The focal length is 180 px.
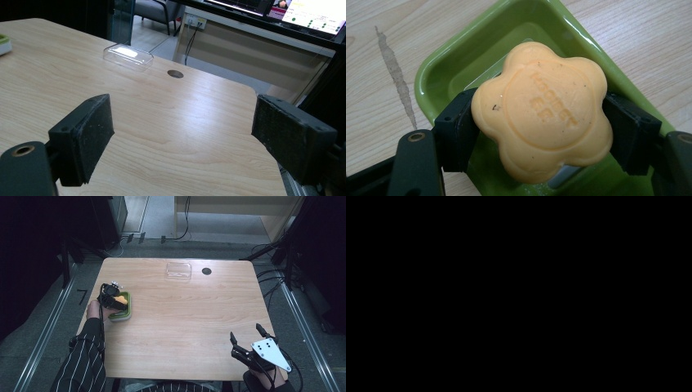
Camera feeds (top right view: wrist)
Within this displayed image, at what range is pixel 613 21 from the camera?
0.126m

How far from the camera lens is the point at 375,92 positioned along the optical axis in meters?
0.136

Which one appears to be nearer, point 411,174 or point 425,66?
point 411,174

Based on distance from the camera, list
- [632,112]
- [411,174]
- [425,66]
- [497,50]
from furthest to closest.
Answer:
[497,50]
[425,66]
[632,112]
[411,174]

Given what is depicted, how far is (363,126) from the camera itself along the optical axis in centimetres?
13.4

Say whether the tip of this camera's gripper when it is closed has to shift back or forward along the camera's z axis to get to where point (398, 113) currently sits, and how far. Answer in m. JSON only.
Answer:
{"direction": "forward", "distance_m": 0.021}

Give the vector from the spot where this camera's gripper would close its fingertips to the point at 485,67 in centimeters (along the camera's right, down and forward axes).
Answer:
(-3.3, -2.3, 1.0)

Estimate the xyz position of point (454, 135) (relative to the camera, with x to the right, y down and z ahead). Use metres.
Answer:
(-0.025, 0.014, 0.068)

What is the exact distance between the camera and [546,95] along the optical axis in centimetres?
6.7

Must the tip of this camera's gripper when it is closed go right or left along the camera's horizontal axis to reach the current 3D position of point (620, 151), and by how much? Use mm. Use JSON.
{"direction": "right", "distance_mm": 33}

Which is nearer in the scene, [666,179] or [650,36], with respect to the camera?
[666,179]

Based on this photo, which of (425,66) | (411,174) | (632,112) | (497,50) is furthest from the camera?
(497,50)

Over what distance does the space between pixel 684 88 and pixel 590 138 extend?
0.099 metres

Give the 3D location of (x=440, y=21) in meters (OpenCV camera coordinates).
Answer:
(-0.061, -0.059, 0.136)

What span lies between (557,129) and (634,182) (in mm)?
62

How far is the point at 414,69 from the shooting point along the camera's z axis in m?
0.135

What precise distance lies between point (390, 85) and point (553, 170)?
0.136 m

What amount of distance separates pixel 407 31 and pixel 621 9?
0.531 ft

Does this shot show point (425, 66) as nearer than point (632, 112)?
No

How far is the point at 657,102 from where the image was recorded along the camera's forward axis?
0.391 ft

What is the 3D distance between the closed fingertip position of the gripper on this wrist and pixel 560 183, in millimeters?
57

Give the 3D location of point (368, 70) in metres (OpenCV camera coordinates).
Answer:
(-0.119, -0.022, 0.138)

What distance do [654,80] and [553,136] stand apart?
0.327ft

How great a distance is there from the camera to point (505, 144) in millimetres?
70

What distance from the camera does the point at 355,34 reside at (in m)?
0.142

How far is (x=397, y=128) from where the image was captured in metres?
0.132
